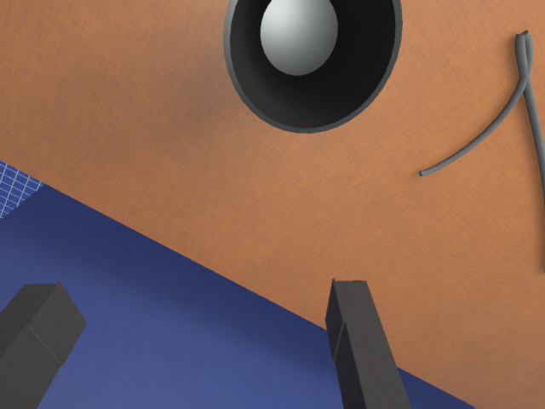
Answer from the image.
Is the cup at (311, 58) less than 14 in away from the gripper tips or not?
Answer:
yes
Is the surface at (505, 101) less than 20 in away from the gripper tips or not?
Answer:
yes
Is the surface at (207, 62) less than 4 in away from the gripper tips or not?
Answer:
no
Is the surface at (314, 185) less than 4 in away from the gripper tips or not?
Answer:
no
